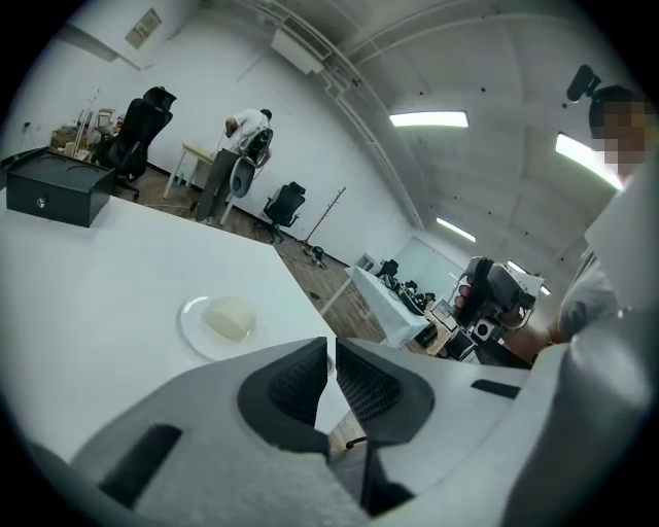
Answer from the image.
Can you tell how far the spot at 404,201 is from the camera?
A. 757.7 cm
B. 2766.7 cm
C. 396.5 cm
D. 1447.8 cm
C
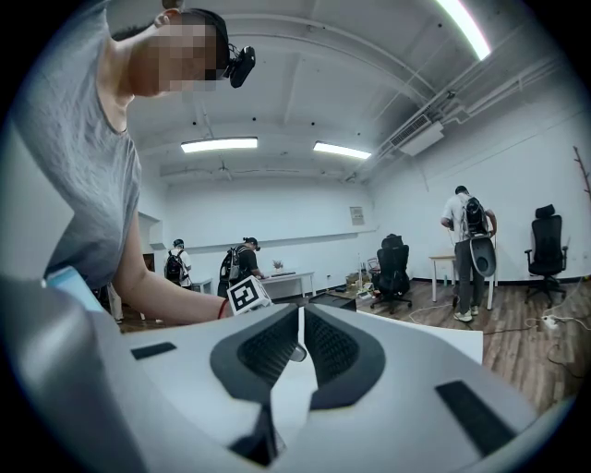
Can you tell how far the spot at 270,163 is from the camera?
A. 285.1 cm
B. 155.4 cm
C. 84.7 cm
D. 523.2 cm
A
